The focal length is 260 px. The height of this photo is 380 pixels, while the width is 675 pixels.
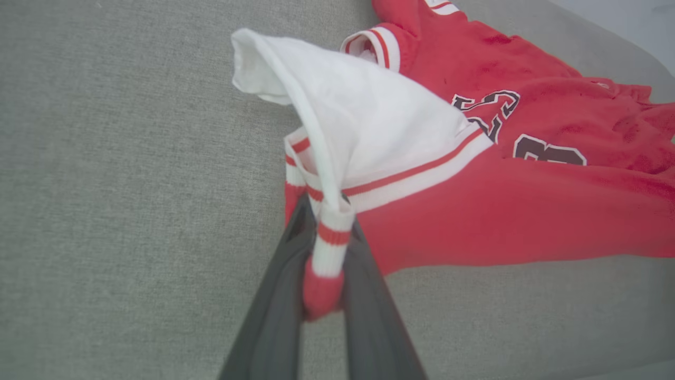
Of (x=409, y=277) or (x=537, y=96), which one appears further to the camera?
(x=537, y=96)

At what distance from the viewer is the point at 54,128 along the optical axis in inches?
5.73

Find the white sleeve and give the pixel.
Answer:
[368,122]

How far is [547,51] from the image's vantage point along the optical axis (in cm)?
29.4

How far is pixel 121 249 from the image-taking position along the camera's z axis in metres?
0.14

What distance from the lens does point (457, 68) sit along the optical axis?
220 mm

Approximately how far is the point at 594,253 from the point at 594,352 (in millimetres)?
118

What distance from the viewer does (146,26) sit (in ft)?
0.59

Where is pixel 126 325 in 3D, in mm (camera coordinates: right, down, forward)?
(-110, 76, 131)

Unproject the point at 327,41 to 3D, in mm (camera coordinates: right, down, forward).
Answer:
(-7, -115, 213)

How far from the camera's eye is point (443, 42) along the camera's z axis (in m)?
0.23

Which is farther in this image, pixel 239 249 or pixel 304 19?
pixel 304 19

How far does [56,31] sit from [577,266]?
449 mm

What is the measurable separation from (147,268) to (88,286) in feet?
0.10

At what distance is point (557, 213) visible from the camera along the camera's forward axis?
161 mm

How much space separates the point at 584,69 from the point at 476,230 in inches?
12.60

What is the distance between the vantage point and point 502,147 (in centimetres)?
20.8

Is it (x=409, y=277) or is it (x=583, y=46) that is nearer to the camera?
(x=409, y=277)
